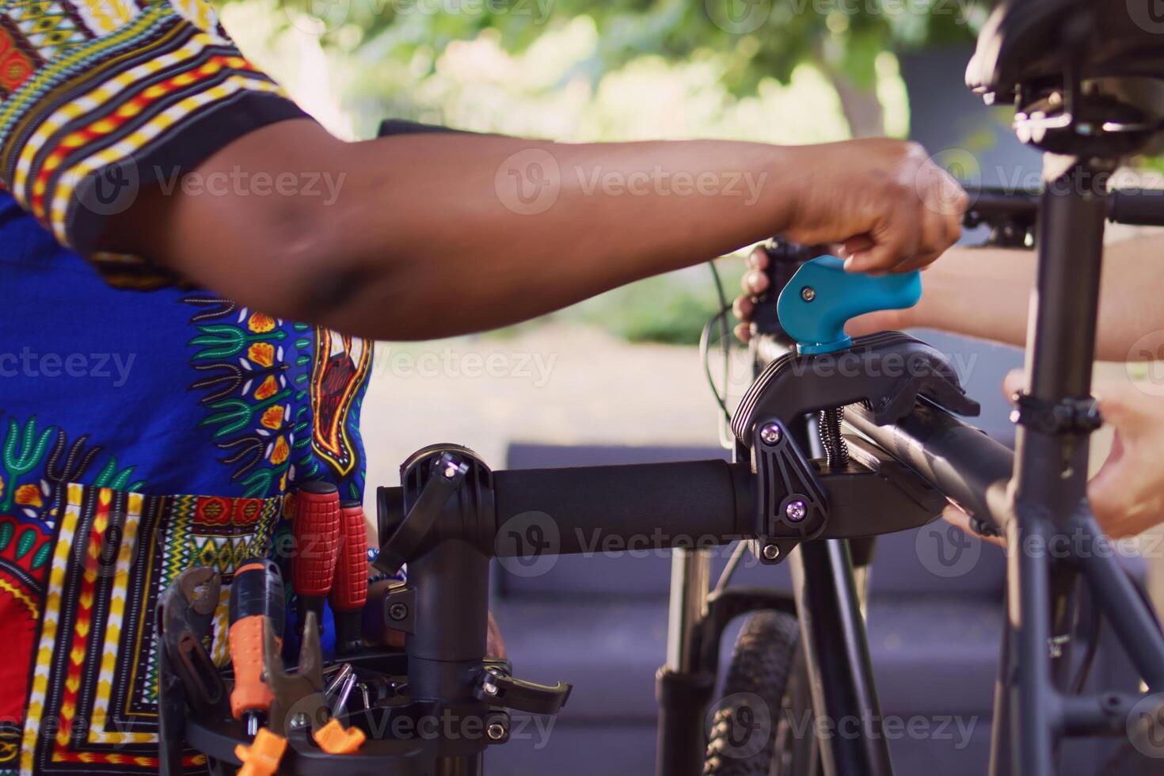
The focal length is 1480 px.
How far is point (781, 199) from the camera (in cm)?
84.4
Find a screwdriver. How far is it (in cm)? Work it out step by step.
Position in the image: (248, 637)
Endpoints: (246, 732), (258, 558)
Size in pixels = √((258 - 246)² + (732 - 558)²) = 174 px
Physical size ≈ 11.0 cm
Distance = focal length × physical size / size in pixels = 1480 × 11.0 / 174 = 93.6 cm
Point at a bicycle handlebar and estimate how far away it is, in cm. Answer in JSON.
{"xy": [1119, 207], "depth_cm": 148.7}
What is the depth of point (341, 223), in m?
0.762
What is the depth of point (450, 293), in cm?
77.9
